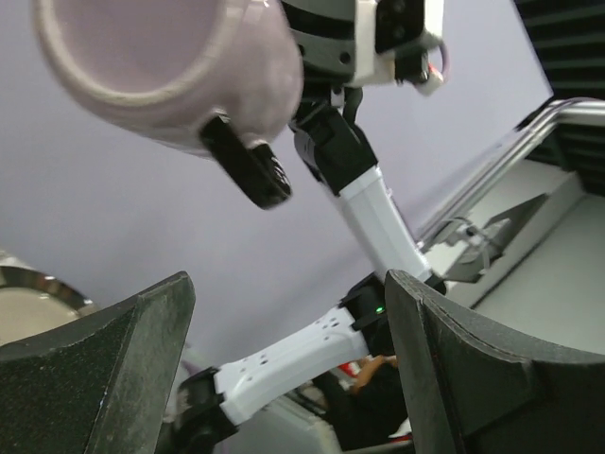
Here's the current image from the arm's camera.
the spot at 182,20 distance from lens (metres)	0.124
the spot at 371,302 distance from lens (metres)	0.473
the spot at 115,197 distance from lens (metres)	0.643
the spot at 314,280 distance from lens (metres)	0.805
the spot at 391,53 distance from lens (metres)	0.263
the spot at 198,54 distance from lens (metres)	0.122
